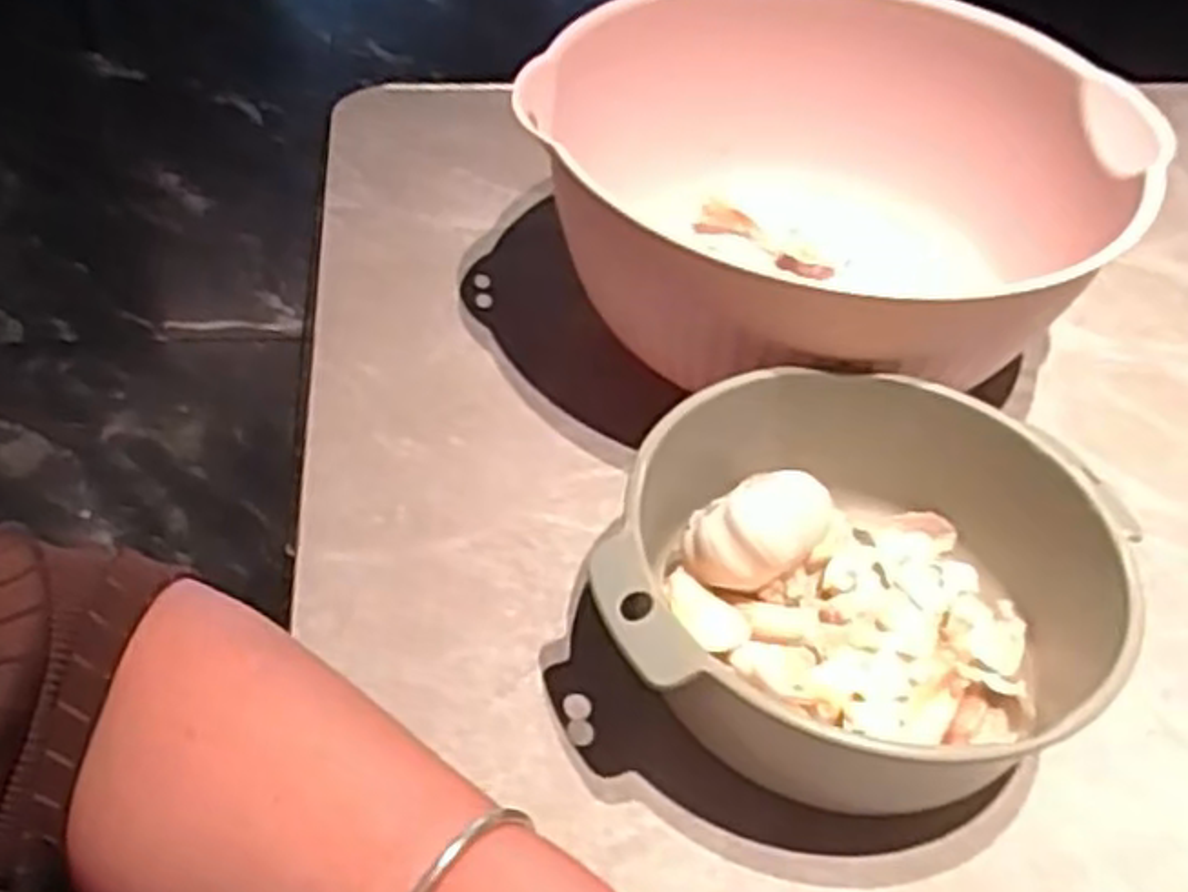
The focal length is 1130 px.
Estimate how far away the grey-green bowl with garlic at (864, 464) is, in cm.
40.1
